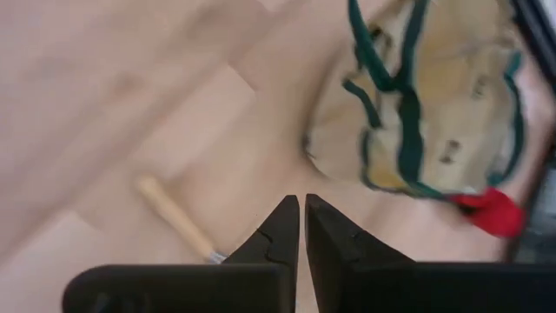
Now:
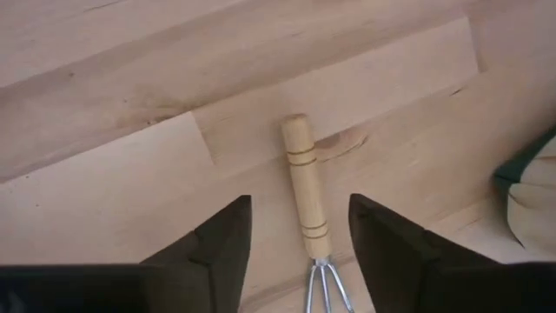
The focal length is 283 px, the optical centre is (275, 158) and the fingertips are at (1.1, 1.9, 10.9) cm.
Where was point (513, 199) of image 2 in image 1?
[312, 157]
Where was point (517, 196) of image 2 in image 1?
[312, 154]
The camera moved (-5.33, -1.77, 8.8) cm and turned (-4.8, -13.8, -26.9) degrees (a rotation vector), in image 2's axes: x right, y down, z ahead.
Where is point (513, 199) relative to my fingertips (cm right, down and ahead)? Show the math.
In image 1: (312, 157)
Lens distortion: small
With the camera's turn undone = (312, 157) rotated by (4.8, 13.8, 26.9) degrees = (384, 168)
Parallax in x = 384 - 513 = -129 px
Pixels from centre = 384 - 275 = 109 px
Depth = (focal length × move right - pixels from centre × move ahead) / parallax = (283 × (-5.33) - 109 × 8.8) / (-129) = (-1508.39 - 959.2) / (-129) = -2467.59 / (-129) = 19.1 cm
Right of the camera ≈ 16.3 cm
Down from the camera ≈ 2.8 cm
From the fingertips = (right, down, depth) - fingertips = (16.3, 2.8, 19.1) - (1.1, 1.9, 10.9) = (15.2, 0.9, 8.2) cm
Would the fingertips close on that exact spot? no
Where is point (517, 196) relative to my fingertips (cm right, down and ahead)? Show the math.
In image 1: (312, 154)
Lens distortion: small
With the camera's turn undone = (312, 154) rotated by (4.8, 13.8, 26.9) degrees = (386, 165)
Parallax in x = 386 - 517 = -131 px
Pixels from centre = 386 - 275 = 111 px
Depth = (focal length × move right - pixels from centre × move ahead) / parallax = (283 × (-5.33) - 111 × 8.8) / (-131) = (-1508.39 - 976.8) / (-131) = -2485.19 / (-131) = 19.0 cm
Right of the camera ≈ 16.5 cm
Down from the camera ≈ 2.5 cm
From the fingertips = (right, down, depth) - fingertips = (16.5, 2.5, 19.0) - (1.1, 1.9, 10.9) = (15.4, 0.6, 8.1) cm
Would the fingertips close on that exact spot? no
